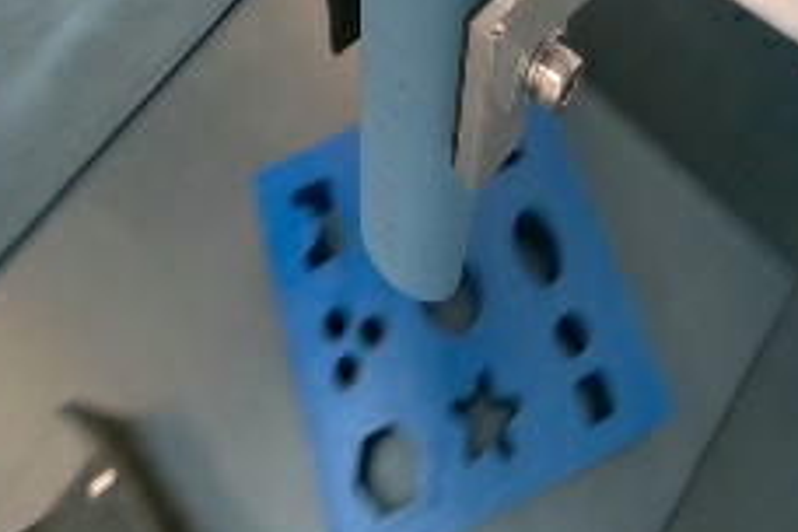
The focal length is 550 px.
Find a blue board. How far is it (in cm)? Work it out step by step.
Pixel: (540, 369)
Opposite edges: (297, 382), (607, 251)
Apparent span = √((607 - 297)² + (382 - 251)²) = 337 px
Real span ≈ 22.6 cm
Depth = focal length · real span / apparent span = 550 · 22.6 / 337 = 36.9 cm
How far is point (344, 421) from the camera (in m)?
0.36
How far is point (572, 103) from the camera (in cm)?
47.4
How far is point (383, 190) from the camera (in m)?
0.16
